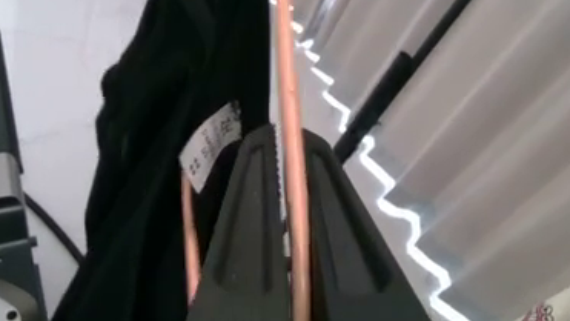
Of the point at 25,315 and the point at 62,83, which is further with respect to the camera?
the point at 62,83

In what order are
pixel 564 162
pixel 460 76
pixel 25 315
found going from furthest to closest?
pixel 460 76 > pixel 564 162 > pixel 25 315

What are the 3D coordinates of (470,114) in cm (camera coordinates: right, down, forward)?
(56.9, -14.4, 159.2)

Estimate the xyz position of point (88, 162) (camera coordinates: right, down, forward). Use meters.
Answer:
(-0.561, 0.004, 1.364)

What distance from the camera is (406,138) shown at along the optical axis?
1.844m

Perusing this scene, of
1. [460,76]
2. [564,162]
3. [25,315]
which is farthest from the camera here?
[460,76]

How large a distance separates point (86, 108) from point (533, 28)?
4.312 feet

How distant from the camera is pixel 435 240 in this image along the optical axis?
1.701 m

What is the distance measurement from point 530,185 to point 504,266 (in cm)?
25.2

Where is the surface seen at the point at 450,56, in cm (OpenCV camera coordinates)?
(53.7, -34.4, 167.4)

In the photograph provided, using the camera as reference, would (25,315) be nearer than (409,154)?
Yes

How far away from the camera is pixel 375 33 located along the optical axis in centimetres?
196.0

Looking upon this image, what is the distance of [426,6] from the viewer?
5.750ft

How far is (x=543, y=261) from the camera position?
1.417m

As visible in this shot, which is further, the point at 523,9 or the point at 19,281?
the point at 523,9

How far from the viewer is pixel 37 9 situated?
167.2 centimetres

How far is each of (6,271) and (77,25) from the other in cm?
151.5

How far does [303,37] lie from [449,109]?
0.894 meters

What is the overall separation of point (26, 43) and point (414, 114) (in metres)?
1.348

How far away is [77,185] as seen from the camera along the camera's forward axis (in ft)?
4.273

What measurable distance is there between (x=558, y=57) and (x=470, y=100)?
27.5 cm

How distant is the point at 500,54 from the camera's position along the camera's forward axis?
1525mm

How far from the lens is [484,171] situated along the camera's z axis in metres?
1.584
